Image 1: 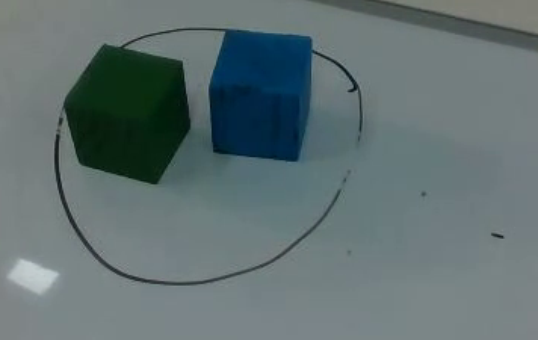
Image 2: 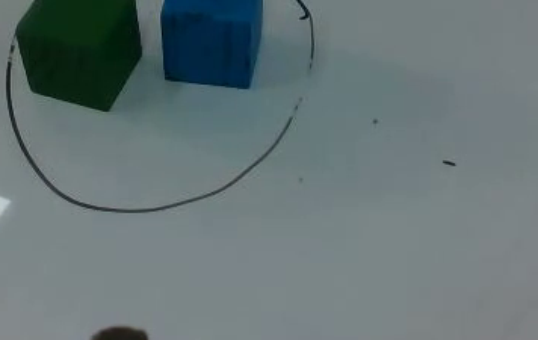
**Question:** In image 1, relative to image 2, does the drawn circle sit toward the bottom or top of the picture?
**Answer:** bottom

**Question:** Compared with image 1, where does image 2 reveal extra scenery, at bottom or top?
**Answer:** bottom

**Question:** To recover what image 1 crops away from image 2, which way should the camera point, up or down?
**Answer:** down

